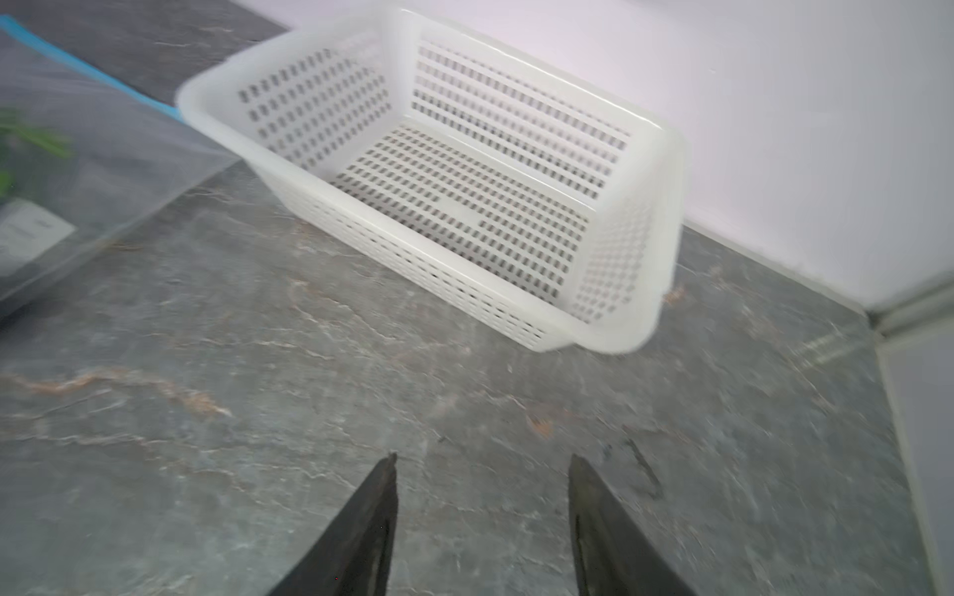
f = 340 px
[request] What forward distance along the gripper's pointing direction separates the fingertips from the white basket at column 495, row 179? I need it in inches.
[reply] 13.3 in
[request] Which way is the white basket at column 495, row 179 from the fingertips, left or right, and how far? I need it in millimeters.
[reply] 20 mm to the right
